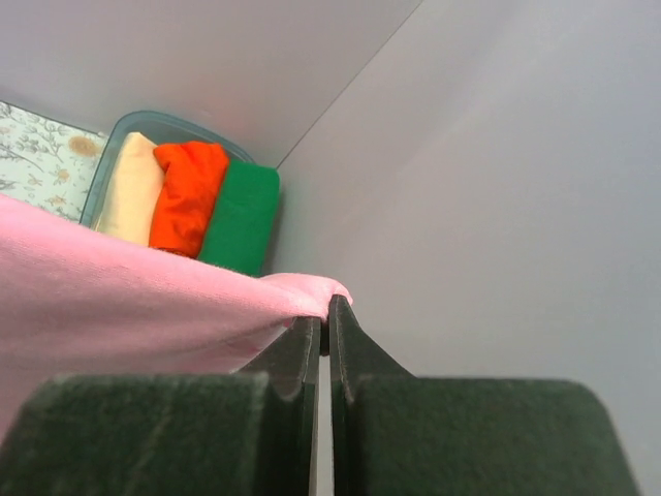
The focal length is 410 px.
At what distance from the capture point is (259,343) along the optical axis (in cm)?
14.3

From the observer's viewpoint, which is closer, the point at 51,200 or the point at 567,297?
the point at 567,297

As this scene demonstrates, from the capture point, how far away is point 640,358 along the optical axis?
0.224m

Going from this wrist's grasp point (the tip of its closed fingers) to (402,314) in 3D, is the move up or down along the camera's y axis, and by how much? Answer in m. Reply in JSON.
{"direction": "down", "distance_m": 0.042}

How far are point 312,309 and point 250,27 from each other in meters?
0.546

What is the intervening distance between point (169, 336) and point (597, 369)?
9.53 inches

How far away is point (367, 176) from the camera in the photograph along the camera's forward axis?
51.6 centimetres

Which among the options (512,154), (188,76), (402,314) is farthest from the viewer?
(188,76)

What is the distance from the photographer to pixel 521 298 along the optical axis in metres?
0.295

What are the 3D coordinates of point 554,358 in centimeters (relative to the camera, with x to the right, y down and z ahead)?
(14.6, 6.9, 26.3)

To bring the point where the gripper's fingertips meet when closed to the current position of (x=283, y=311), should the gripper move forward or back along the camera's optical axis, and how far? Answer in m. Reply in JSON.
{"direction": "back", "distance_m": 0.019}

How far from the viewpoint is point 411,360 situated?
0.371m

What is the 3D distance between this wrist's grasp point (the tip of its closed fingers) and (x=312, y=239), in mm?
440

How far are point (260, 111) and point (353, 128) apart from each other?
182mm

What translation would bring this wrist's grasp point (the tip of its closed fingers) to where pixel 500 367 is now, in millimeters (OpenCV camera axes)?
(125, 64, 144)

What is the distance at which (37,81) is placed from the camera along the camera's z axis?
58.9 centimetres

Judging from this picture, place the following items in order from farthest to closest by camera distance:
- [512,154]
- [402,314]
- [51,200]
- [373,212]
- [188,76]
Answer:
1. [188,76]
2. [51,200]
3. [373,212]
4. [402,314]
5. [512,154]

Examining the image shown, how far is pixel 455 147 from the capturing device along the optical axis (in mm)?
399

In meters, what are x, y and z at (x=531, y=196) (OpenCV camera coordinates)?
(0.155, -0.043, 0.312)

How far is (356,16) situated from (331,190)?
0.778 feet

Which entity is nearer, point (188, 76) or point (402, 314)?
point (402, 314)

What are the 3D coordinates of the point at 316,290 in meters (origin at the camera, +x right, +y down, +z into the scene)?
(-0.005, 0.013, 0.137)

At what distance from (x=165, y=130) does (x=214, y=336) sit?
1.993ft

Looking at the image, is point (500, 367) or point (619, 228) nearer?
point (619, 228)

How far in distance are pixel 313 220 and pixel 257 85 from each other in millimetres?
231

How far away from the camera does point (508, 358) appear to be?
29.0cm

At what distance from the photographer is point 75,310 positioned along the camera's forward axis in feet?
0.397
